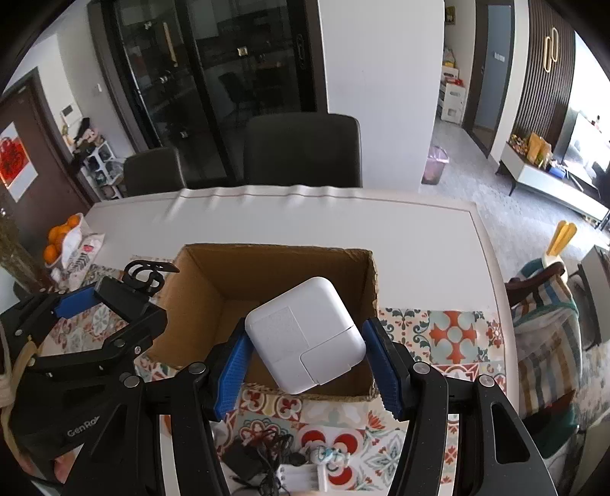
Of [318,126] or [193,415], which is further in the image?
[318,126]

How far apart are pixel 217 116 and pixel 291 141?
1.031 meters

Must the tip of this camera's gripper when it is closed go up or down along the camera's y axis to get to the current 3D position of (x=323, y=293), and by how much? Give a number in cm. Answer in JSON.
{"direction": "up", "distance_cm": 2.4}

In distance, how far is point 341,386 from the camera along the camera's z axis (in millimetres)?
286

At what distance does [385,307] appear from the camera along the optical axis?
35.4cm

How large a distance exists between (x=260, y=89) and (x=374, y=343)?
1.490m

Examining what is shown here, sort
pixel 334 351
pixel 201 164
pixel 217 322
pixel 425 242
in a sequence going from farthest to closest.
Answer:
pixel 201 164
pixel 425 242
pixel 217 322
pixel 334 351

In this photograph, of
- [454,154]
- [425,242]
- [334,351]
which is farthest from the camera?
[454,154]

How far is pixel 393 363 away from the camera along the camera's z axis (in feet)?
0.248

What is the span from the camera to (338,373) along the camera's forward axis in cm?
9.0

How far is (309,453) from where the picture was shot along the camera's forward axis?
9.16 inches

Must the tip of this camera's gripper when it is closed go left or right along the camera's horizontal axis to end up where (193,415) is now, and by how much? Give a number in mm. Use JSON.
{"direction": "left", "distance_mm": 35}

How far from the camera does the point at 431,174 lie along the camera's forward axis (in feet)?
5.043

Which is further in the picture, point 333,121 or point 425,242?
point 333,121

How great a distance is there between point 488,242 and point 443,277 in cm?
17.1

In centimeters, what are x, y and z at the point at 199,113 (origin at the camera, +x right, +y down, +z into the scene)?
(-75.4, -103.3, 126.5)

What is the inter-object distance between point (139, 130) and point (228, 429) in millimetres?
2062

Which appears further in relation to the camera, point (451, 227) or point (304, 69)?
point (304, 69)

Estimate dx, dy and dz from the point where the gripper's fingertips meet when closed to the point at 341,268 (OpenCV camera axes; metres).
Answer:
(0.035, -0.030, 0.125)

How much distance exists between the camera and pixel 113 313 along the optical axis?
15.34 inches

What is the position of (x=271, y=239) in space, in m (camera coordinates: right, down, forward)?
(-0.074, -0.045, 0.459)

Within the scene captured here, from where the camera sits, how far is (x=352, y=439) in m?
0.246

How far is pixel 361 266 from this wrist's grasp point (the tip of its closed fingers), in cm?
13.4

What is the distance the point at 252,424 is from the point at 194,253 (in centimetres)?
24.7

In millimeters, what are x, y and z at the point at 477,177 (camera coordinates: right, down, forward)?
(1565, -787, 1667)

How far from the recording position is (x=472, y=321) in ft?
1.037

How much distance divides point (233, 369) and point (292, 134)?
680 millimetres
